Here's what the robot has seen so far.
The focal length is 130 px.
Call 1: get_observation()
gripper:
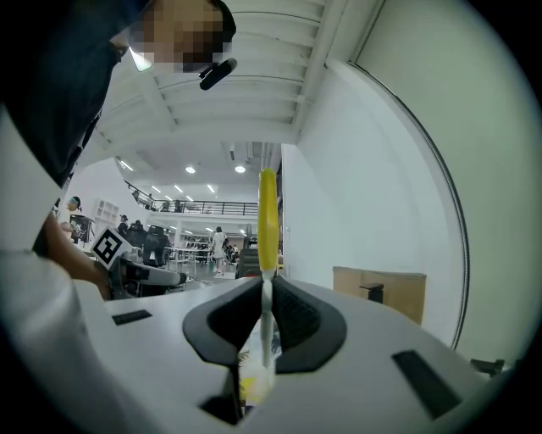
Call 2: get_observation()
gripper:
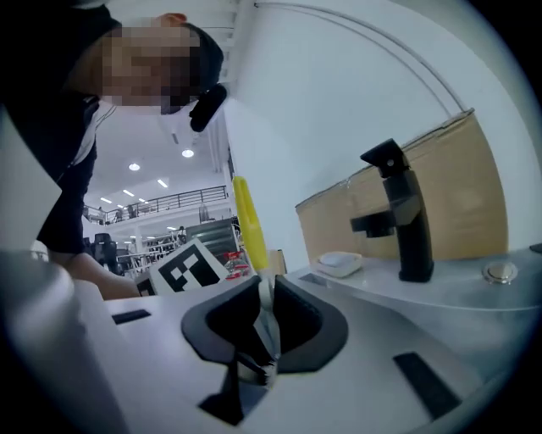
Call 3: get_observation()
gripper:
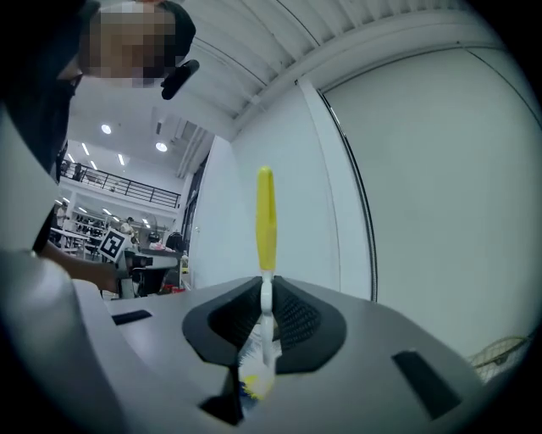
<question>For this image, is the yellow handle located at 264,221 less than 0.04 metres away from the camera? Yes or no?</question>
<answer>no</answer>
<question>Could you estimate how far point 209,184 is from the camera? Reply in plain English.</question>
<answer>The depth is 2.03 metres.</answer>
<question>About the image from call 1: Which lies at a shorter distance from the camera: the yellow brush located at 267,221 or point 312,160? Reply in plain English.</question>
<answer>That's the yellow brush located at 267,221.</answer>
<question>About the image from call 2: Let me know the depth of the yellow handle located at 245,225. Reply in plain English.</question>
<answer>0.10 metres.</answer>
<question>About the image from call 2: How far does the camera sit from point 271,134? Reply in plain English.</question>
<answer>The depth is 0.73 metres.</answer>
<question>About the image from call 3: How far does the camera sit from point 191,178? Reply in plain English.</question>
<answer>About 5.68 metres.</answer>
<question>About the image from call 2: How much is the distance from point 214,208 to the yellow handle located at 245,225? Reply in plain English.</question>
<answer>I'd say 7.01 metres.</answer>
